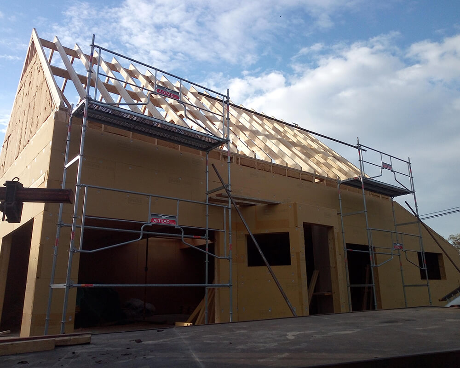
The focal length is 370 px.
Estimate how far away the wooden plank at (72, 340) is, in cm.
374.8
